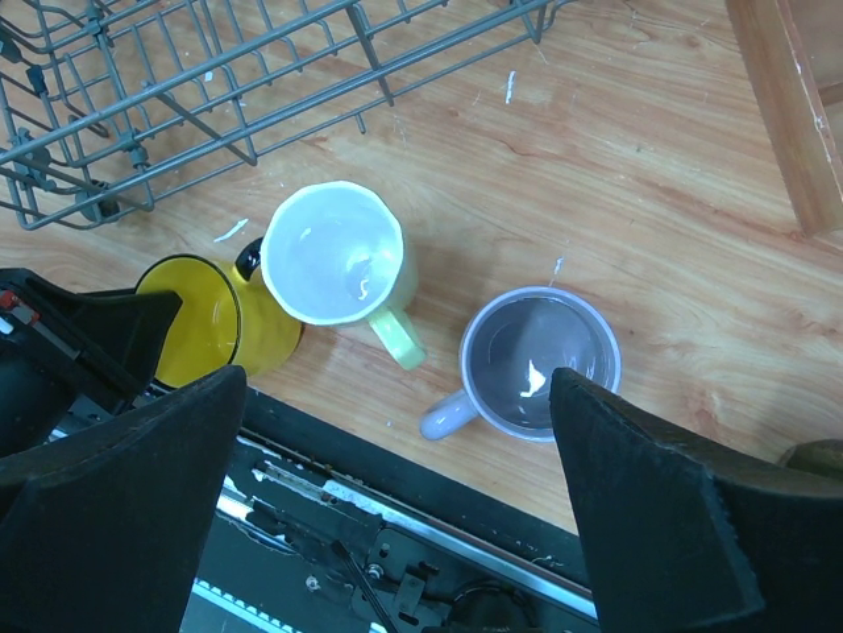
**Estimate where the lavender-grey mug is relative to the camera in 3D, returning x, y, z in centimetres with axes x right, y down, z forward.**
(8.4, 1.3, 37.2)

**Where is the handle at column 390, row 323 located with respect to the camera? Answer as x, y, z in centimetres, with axes x right, y down, z forward.**
(-1.6, 0.6, 29.6)

